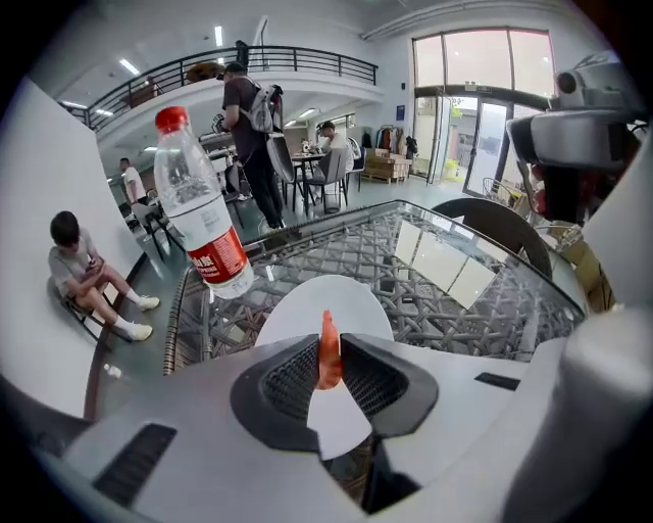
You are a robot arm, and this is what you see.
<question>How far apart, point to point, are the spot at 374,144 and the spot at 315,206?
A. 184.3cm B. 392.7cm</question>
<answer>B</answer>
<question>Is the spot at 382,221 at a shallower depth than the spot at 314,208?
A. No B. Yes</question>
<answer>B</answer>
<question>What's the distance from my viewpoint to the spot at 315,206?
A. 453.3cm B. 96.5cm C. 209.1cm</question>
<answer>C</answer>
